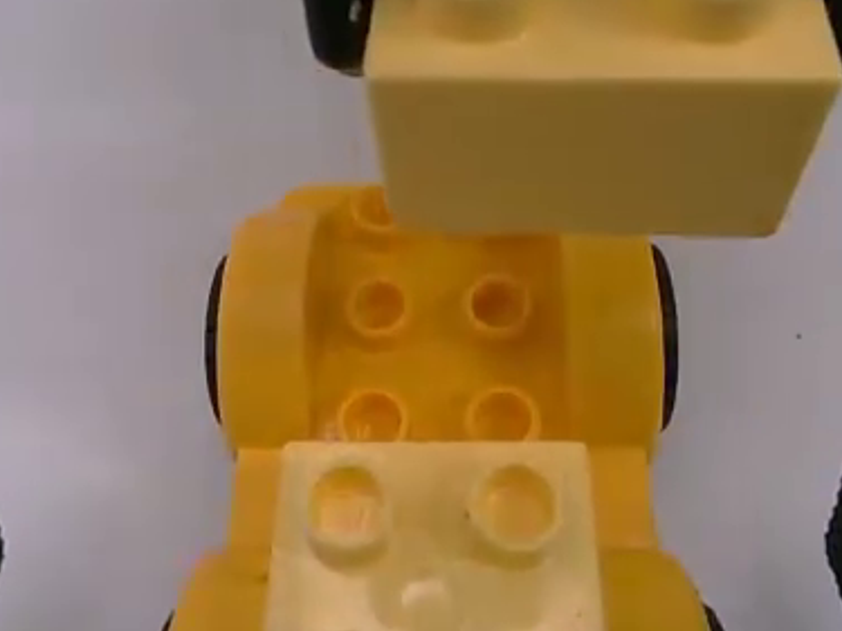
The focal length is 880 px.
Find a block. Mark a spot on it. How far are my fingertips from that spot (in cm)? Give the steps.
Where the fingertips would meet: pixel (416, 504), depth ≈ 9.5 cm
Block: pixel (600, 55), depth ≈ 6.0 cm
Forward = object depth - fingertip depth = 6.0 - 9.5 = -3.5 cm
Right of the fingertips ≈ 1.2 cm
Down from the fingertips ≈ -4.3 cm
Total distance = √(forward² + right² + down²) = √((-3.5)² + 1.2² + (-4.3)²) = 5.7 cm
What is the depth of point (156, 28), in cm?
19.0
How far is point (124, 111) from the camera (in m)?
0.176
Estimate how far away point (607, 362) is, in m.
0.107
